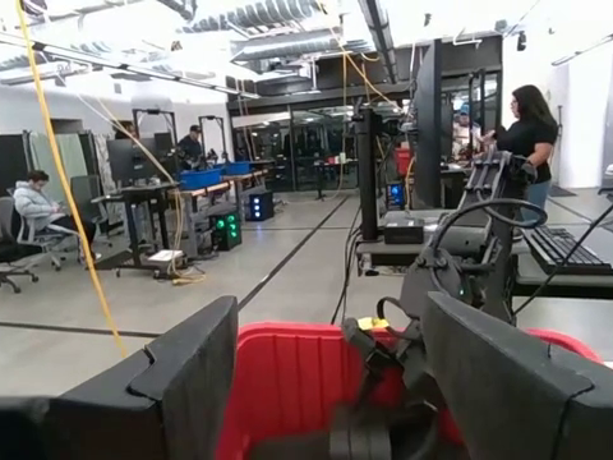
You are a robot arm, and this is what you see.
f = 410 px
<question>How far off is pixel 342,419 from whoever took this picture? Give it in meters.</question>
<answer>0.519 m.</answer>
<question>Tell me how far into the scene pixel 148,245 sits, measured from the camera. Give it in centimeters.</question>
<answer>441.6 cm.</answer>
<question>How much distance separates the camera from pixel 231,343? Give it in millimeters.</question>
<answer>96 mm.</answer>
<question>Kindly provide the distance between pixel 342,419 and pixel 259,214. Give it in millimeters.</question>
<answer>5523 mm.</answer>
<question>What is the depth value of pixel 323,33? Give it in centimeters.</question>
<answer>489.8 cm.</answer>
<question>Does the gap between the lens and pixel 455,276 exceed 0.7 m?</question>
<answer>Nope.</answer>
